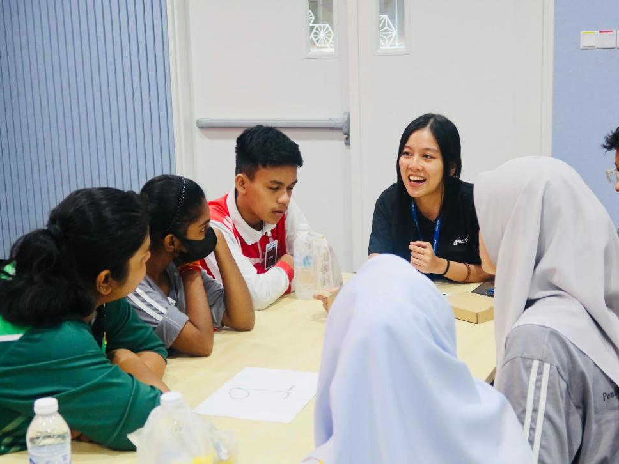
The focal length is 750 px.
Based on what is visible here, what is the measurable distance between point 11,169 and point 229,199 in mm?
2983

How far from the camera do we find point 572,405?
134cm

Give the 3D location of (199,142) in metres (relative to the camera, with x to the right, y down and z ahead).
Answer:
(-0.65, -0.53, 4.47)

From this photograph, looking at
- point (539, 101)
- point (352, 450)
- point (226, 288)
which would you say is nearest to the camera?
point (352, 450)

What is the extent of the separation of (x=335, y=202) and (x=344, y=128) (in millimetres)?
432

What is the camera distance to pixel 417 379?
91 cm

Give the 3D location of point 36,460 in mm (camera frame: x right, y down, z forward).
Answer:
(-449, 377, 1248)

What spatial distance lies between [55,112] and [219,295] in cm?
303

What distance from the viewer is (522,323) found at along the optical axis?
1.39 metres

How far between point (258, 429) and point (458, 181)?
149 centimetres

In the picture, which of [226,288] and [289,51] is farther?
[289,51]

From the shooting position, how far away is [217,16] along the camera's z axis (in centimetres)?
428

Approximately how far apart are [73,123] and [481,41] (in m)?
2.55

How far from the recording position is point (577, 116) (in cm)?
371

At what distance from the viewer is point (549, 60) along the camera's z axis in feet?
12.1

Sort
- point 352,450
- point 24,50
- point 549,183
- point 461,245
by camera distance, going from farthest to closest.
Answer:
point 24,50
point 461,245
point 549,183
point 352,450

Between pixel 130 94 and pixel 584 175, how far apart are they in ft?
8.65

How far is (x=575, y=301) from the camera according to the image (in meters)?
1.42

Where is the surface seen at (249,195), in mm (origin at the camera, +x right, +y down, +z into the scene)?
(-203, -124, 2539)

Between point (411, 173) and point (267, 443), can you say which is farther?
point (411, 173)

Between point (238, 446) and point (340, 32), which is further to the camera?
point (340, 32)

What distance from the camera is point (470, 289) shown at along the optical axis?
254cm

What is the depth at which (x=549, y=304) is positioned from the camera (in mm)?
1422
